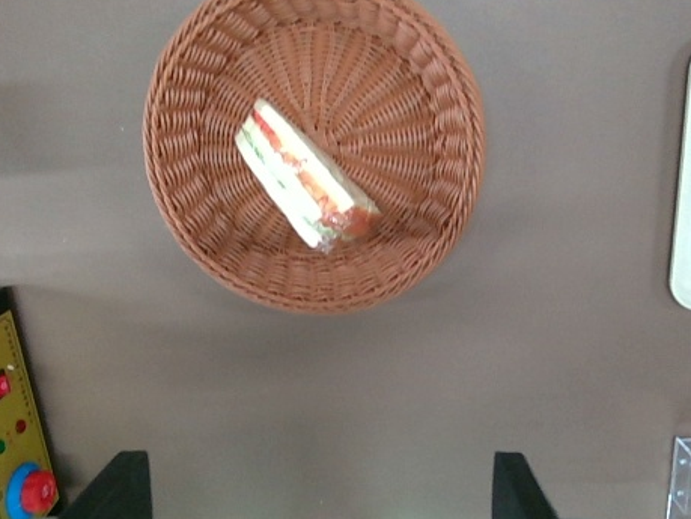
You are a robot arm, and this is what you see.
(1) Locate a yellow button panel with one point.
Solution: (2, 409)
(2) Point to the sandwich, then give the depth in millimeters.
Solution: (304, 178), 463 millimeters
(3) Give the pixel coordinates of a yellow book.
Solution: not found
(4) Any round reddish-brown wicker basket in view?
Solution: yes
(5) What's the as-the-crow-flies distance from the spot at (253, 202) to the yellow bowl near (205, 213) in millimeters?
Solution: not in frame
